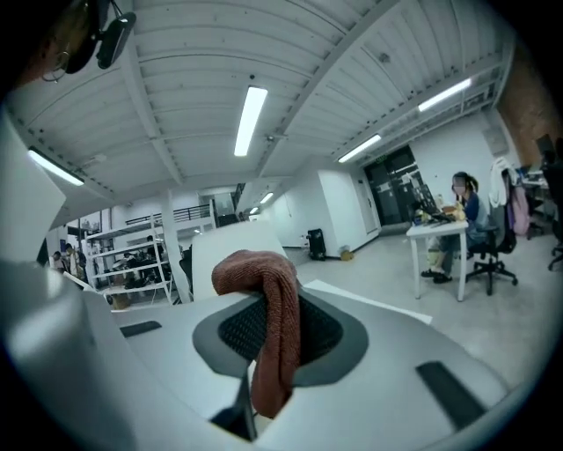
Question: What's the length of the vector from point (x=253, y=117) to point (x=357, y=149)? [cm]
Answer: 238.5

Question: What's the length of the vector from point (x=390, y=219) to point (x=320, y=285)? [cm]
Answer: 466.3

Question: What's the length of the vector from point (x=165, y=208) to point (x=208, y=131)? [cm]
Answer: 199.6

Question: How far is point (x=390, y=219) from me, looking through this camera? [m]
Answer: 3.785

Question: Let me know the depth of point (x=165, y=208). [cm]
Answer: 245.3

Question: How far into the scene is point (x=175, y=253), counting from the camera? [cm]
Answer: 240.6

